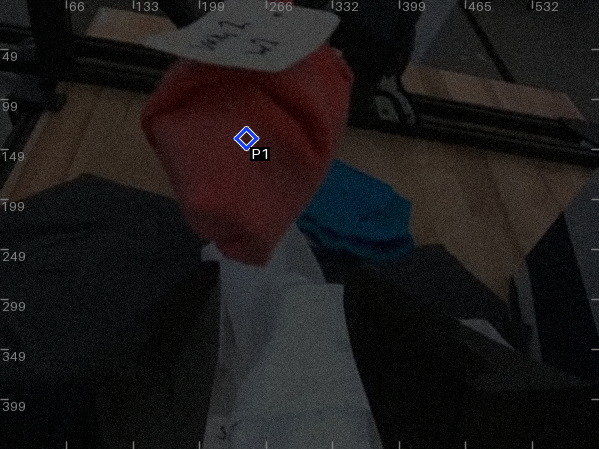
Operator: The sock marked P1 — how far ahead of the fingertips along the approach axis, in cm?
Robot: ~1 cm
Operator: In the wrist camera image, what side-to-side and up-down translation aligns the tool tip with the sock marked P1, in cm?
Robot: 1 cm to the left, 3 cm up
